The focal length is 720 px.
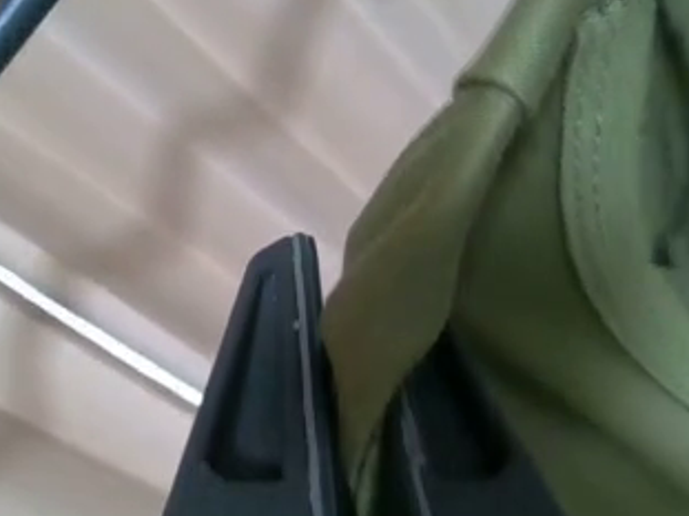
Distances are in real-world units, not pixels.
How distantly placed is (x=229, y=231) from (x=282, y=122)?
0.379ft

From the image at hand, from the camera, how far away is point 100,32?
22.78 inches

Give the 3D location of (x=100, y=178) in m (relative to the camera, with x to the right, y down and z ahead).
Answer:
(-0.215, -0.071, 0.628)

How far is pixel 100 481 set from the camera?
2.338ft

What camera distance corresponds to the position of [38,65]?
22.09 inches

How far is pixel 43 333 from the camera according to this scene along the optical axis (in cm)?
59.4

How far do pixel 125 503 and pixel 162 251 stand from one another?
27.2cm

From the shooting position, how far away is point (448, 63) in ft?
2.57

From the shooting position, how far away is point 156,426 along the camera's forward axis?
0.68 metres

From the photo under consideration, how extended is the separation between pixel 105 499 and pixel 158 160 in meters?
0.35

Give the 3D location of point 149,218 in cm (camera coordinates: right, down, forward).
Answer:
(-18.2, -3.7, 66.7)

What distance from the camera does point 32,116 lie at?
577 millimetres

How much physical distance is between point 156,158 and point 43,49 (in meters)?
0.13

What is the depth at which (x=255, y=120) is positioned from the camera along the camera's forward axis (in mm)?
679

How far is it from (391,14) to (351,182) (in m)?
0.17

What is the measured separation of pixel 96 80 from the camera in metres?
0.58

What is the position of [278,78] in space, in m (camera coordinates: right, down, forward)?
(-0.063, -0.168, 0.685)

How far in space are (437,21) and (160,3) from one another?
293 millimetres
